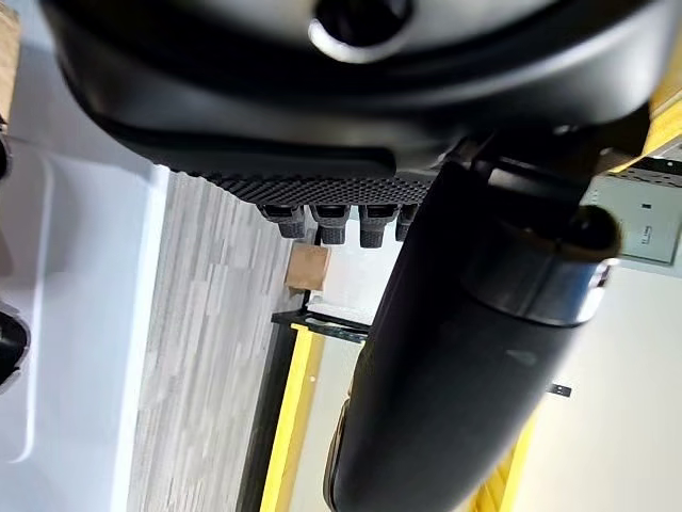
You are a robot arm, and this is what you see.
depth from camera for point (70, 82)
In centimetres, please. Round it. 5 centimetres.
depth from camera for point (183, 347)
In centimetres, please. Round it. 107 centimetres.
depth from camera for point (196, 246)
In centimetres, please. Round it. 102 centimetres.
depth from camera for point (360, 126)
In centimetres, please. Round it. 5 centimetres.
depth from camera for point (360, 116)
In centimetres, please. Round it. 5 centimetres.
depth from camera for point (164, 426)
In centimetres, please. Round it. 106 centimetres.
